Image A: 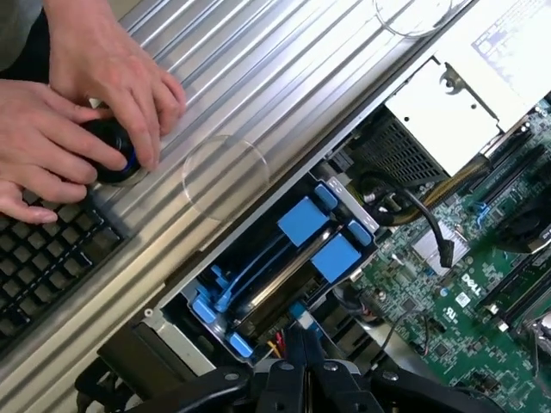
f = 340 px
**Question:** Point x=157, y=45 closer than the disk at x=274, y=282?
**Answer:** no

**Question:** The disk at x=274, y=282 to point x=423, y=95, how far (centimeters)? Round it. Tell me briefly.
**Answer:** Close to 15 cm.

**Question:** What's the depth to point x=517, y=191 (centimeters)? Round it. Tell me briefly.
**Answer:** 36 cm.

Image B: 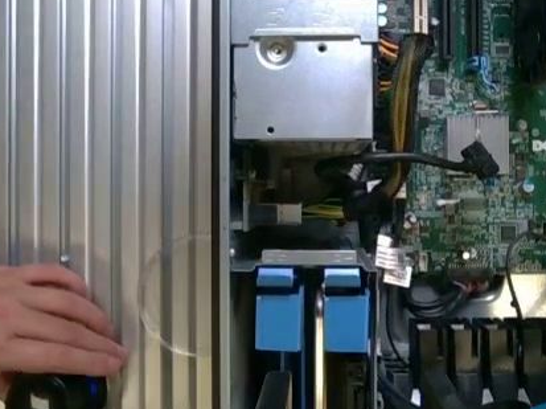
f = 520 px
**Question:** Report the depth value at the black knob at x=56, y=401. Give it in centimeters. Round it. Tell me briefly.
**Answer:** 38 cm, roughly.

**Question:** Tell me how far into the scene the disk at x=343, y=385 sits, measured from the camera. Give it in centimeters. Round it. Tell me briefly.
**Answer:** Somewhere near 25 cm.

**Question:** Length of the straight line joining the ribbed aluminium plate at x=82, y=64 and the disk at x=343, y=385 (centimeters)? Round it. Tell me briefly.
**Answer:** Just about 32 cm.

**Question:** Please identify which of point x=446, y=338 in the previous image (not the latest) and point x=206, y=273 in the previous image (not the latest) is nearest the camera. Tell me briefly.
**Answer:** Going with point x=206, y=273 in the previous image (not the latest).

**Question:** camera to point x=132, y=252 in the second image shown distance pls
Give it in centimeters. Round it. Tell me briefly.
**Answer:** The depth is 42 cm.

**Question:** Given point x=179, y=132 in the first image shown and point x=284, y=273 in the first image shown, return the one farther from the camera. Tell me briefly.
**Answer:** I'd go with point x=179, y=132 in the first image shown.

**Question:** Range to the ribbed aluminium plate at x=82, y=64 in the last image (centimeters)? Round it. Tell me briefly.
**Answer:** Maybe 42 cm.

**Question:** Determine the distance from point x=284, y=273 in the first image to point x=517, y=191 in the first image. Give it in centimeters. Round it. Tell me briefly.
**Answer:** About 30 cm.

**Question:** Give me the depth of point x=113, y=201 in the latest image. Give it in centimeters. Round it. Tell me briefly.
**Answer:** About 42 cm from the camera.

